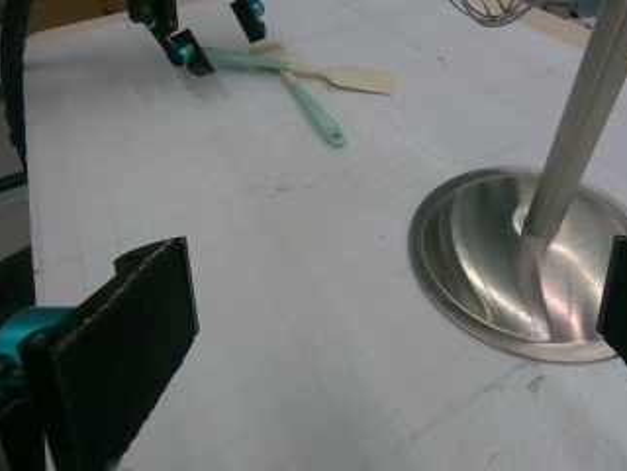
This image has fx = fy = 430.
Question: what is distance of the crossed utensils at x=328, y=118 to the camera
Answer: Roughly 350 mm from the viewpoint.

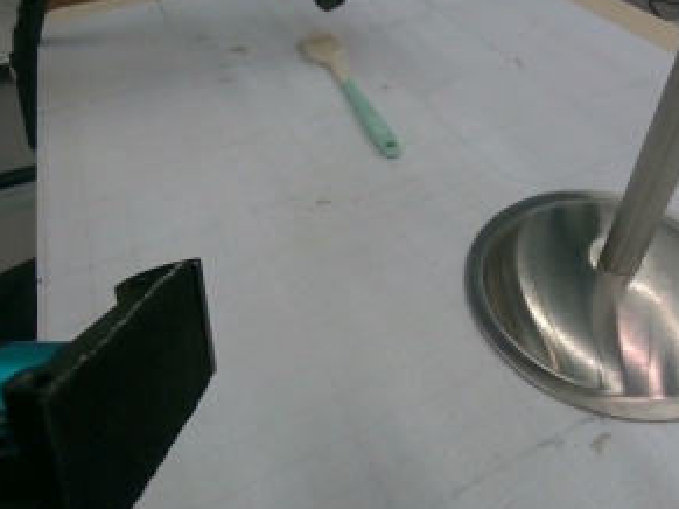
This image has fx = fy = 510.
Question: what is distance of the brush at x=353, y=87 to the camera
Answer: Roughly 404 mm from the viewpoint.

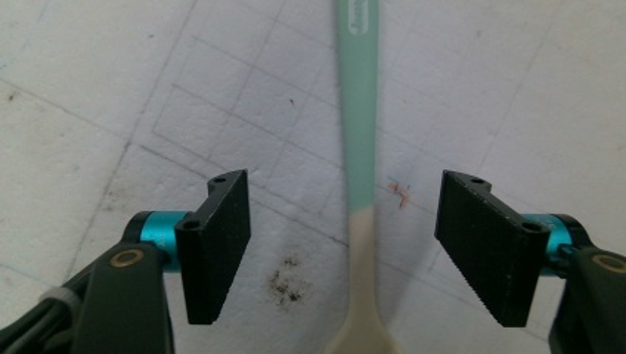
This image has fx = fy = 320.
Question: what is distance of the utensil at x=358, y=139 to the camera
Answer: Roughly 123 mm from the viewpoint.

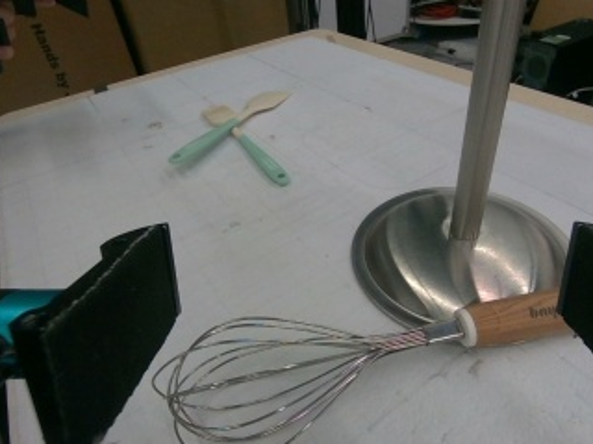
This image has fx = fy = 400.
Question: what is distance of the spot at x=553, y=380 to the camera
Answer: Roughly 192 mm from the viewpoint.

